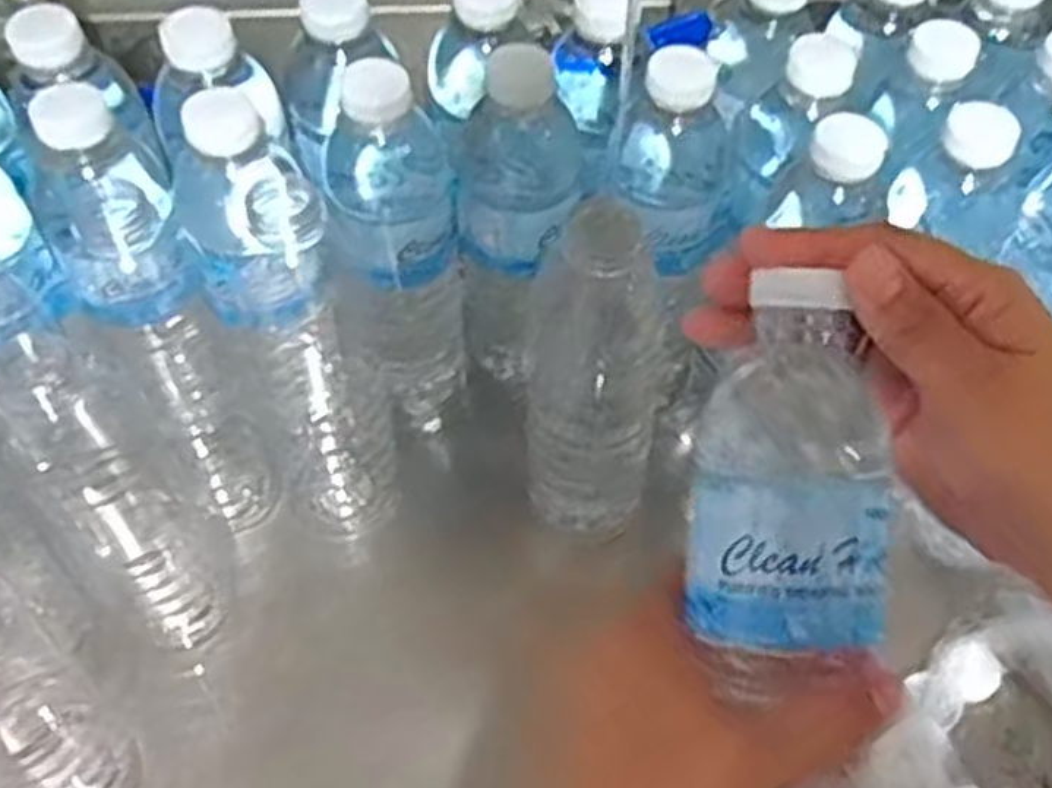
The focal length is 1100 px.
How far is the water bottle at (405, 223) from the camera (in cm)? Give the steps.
Endpoints: (381, 57), (412, 427)
True size ≈ 19.1 cm
Size in pixels = √((412 − 381)² + (427 − 57)²) = 371 px
Distance = focal length × true size ÷ size in pixels = 1100 × 19.1 ÷ 371 = 56.6 cm
